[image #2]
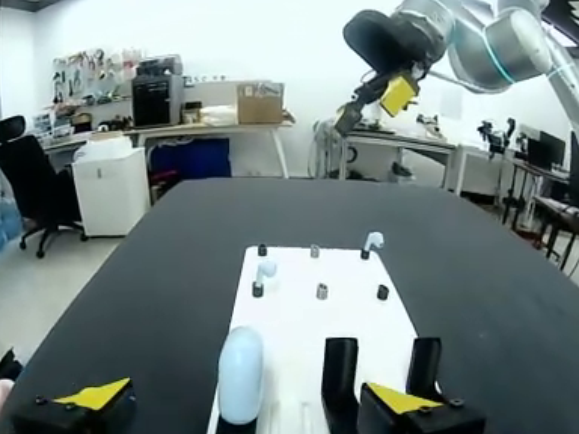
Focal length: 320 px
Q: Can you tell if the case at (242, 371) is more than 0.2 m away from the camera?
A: no
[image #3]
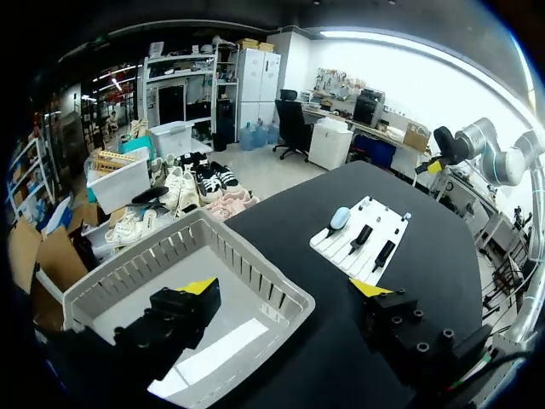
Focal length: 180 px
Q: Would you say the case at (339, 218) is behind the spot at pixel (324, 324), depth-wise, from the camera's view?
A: yes
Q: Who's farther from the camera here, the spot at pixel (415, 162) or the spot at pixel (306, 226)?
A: the spot at pixel (415, 162)
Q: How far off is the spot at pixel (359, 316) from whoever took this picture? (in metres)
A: 0.08 m
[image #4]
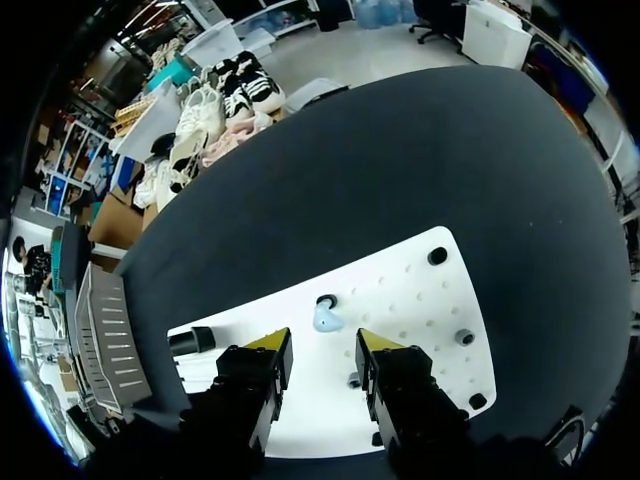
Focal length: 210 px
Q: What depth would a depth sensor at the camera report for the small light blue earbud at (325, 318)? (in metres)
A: 0.11 m
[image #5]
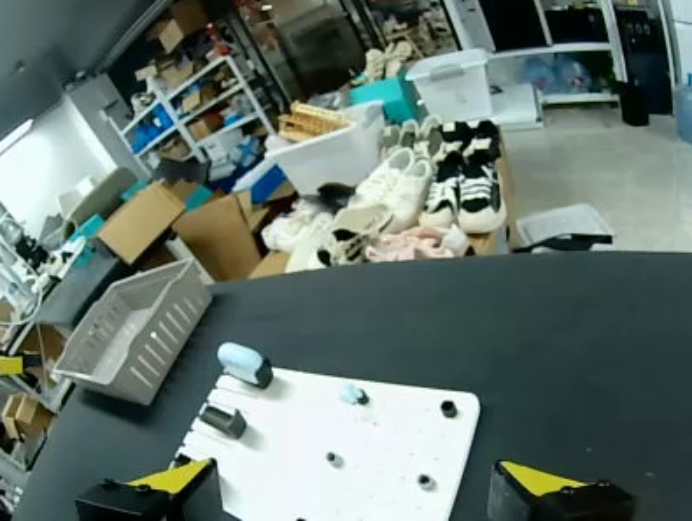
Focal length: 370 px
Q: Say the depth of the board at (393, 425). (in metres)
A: 0.27 m
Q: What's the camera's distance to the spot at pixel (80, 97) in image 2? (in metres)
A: 2.73 m
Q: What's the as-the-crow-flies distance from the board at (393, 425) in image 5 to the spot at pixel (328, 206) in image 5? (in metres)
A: 0.89 m
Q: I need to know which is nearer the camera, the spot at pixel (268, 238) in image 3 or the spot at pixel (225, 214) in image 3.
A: the spot at pixel (268, 238) in image 3
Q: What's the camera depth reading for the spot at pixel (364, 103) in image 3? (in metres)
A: 2.22 m
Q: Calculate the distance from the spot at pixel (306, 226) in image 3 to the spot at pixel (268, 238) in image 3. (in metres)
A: 0.09 m
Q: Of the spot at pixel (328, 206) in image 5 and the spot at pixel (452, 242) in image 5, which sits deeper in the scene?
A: the spot at pixel (328, 206) in image 5
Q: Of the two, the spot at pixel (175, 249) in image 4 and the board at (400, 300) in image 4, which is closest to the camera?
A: the board at (400, 300) in image 4
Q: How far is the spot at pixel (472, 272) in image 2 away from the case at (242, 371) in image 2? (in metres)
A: 0.36 m
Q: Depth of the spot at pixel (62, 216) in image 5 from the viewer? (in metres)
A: 3.26 m
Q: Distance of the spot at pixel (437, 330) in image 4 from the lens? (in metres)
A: 0.12 m
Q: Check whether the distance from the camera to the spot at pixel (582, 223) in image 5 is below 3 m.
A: yes
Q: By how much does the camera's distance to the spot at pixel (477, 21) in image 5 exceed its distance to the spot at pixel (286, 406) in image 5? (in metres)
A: 1.93 m
